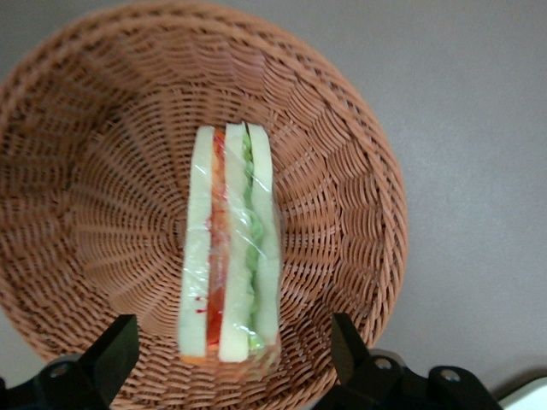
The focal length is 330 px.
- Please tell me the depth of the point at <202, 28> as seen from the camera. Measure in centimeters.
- About 18.5cm
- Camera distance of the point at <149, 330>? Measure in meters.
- About 0.278m
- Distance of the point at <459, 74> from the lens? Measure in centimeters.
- About 22.6cm
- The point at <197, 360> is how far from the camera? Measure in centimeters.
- About 15.0cm
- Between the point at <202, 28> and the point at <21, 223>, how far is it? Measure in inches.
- About 7.6in
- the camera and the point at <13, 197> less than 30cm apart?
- Yes
